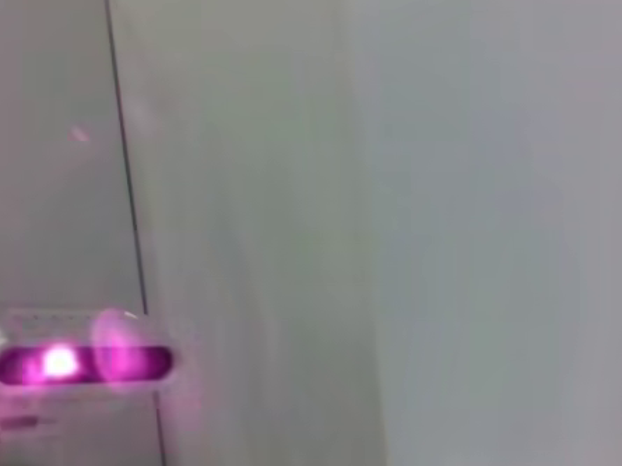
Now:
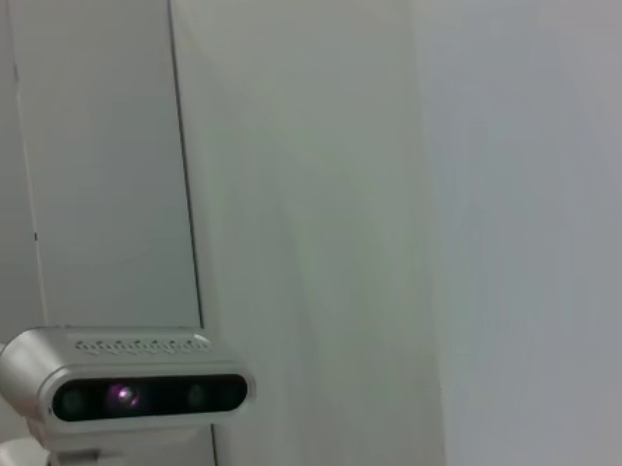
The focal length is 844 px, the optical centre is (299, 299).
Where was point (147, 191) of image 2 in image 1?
[87, 180]
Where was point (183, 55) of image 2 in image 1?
[121, 42]
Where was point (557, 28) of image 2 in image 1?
[478, 23]
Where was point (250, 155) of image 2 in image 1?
[191, 143]
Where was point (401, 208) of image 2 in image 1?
[339, 195]
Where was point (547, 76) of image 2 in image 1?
[470, 68]
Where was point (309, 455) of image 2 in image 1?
[254, 439]
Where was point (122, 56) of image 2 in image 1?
[58, 43]
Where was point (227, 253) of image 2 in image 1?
[169, 241]
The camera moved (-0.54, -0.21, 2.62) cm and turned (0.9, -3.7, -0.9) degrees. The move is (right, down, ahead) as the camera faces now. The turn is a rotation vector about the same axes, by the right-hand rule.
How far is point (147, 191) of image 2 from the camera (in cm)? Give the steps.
In image 1: (87, 180)
Lens distortion: small
Without the rotation = (87, 180) rotated by (-0.9, 3.7, 0.9) degrees = (146, 192)
Disparity in x = 146 − 147 = -1 px, too small to triangulate
Depth by eye ≈ 214.3 cm
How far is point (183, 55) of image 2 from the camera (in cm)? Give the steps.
In image 1: (121, 42)
Lens distortion: small
Without the rotation = (121, 42) rotated by (-0.9, 3.7, 0.9) degrees = (182, 57)
Disparity in y = 57 − 55 = 2 px, too small to triangulate
Depth by eye ≈ 212.3 cm
